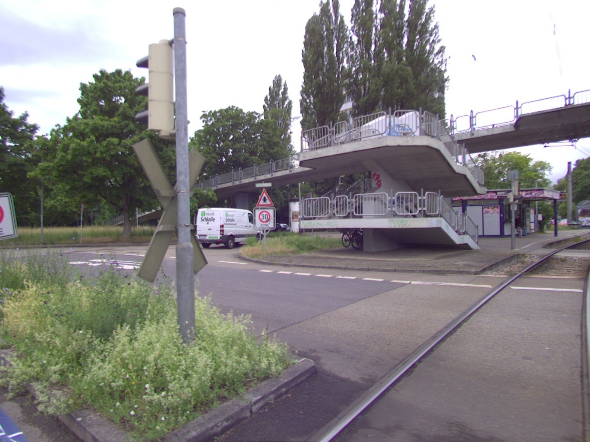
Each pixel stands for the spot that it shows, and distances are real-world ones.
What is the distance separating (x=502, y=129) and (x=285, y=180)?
53.7ft

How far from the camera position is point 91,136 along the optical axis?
82.1 feet

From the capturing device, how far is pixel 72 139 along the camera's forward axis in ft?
86.8

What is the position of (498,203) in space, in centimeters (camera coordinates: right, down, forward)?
(1374, -116, 2565)

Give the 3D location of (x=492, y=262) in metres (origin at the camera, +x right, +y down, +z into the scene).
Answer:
(6.36, 1.29, 12.19)

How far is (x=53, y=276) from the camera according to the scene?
673 centimetres

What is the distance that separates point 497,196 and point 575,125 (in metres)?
8.45

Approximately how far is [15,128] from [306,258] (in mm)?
26461

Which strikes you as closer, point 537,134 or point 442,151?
point 442,151

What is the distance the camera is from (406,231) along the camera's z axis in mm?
15191

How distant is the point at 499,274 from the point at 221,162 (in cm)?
3996

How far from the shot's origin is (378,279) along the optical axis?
9.75 metres

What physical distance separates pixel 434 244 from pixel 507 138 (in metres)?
7.98

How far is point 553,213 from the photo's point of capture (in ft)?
108

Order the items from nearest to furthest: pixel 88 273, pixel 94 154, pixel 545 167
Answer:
pixel 88 273 < pixel 94 154 < pixel 545 167

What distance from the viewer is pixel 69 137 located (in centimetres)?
2579

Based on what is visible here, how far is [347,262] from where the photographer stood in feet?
42.8

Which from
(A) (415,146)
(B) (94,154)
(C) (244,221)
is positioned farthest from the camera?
(B) (94,154)

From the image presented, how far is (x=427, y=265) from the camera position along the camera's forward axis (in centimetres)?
1191

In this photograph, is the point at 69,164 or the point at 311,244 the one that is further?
the point at 69,164

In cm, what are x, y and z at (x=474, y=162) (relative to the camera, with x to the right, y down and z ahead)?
(818, -259, 1719)

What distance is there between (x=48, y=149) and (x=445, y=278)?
26.8 meters
